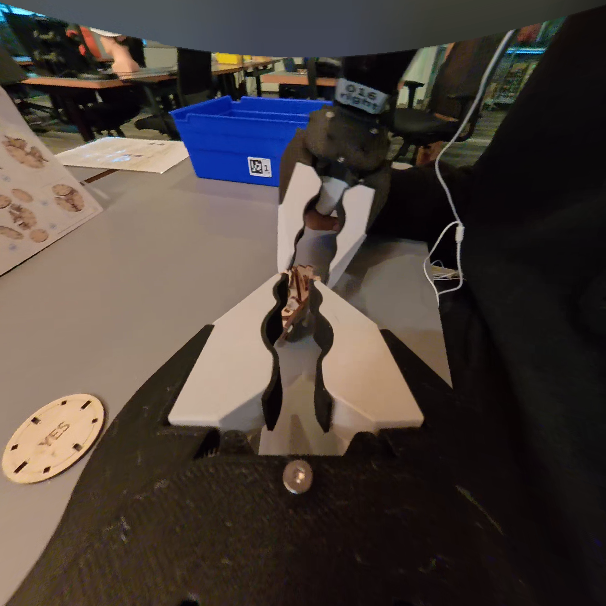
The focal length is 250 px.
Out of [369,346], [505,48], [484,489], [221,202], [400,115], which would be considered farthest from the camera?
[400,115]

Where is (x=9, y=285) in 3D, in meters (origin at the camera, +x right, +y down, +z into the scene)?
(-0.307, -0.019, 0.266)

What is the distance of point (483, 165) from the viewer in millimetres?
250

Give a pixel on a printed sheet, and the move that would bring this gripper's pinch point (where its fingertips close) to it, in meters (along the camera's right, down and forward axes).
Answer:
(32,203), offset (-0.328, -0.106, 0.156)

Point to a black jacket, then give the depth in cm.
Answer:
[524,295], 18.8 cm

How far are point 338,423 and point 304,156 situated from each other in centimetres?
21.1

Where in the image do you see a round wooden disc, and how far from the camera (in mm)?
[54, 437], 162 mm

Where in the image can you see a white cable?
(449,229)

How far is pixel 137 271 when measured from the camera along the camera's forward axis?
0.287 metres

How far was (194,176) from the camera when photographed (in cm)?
49.4

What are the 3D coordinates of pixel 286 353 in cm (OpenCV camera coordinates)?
(-1.4, 4.3, 21.4)

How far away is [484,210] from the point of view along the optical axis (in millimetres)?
243

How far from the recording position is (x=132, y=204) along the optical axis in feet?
1.325

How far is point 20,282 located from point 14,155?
0.161 meters

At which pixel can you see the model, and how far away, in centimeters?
(298, 295), 17.9 centimeters

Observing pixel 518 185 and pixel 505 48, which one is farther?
pixel 505 48

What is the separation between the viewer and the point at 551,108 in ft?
0.597

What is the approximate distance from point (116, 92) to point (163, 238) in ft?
8.163

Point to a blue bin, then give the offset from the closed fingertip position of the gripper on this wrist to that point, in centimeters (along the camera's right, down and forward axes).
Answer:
(236,144), offset (-11.0, -24.7, 26.6)

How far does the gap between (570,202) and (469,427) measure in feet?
0.650

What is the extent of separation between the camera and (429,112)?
1.930 meters

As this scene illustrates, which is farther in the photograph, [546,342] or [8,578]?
[546,342]

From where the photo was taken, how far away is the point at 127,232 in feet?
1.124
